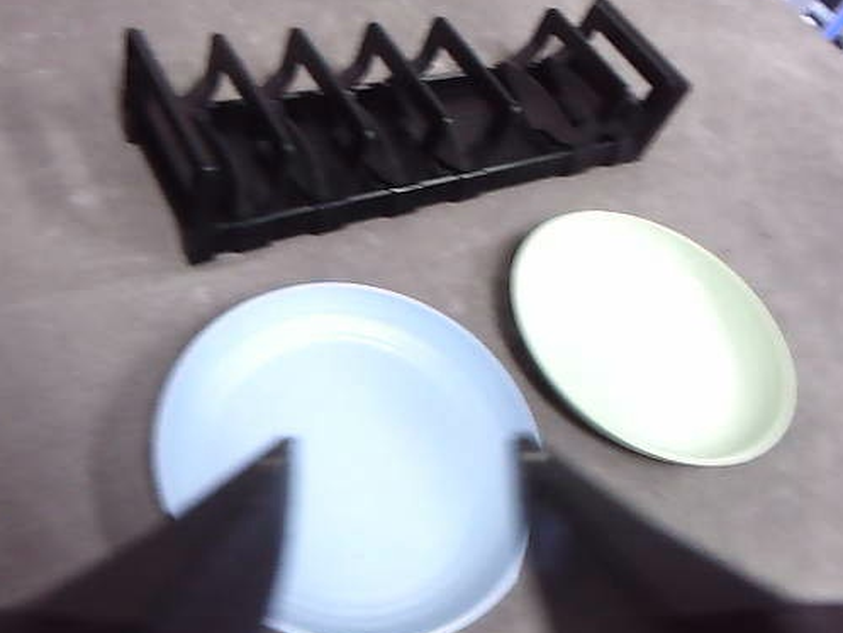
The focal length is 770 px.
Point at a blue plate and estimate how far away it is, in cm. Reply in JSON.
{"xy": [340, 455], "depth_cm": 40.7}
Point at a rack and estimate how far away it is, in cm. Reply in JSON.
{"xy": [394, 126], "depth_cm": 55.9}
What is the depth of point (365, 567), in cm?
37.3
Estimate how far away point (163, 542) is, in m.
0.093
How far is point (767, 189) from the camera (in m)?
0.688
